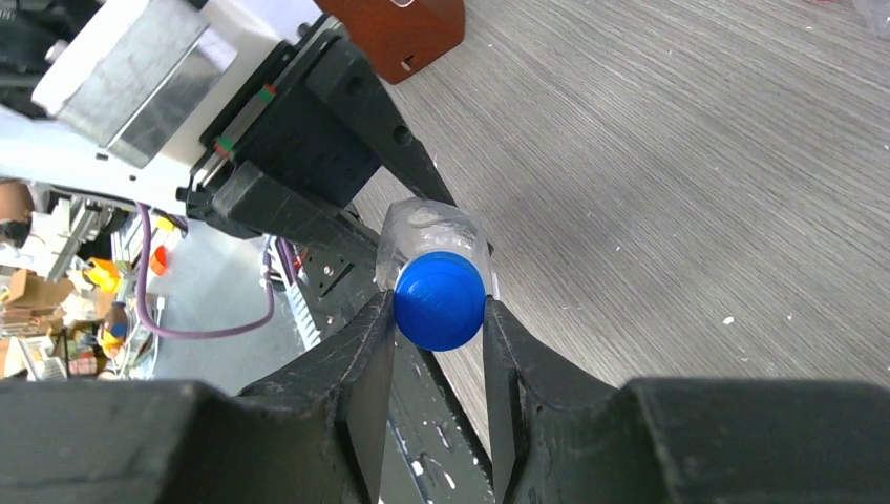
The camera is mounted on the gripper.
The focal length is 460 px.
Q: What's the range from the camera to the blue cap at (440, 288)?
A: 14.0cm
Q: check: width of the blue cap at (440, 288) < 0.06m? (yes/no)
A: yes
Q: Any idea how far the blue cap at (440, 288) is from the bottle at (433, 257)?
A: 1.0cm
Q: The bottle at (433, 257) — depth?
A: 14.4cm
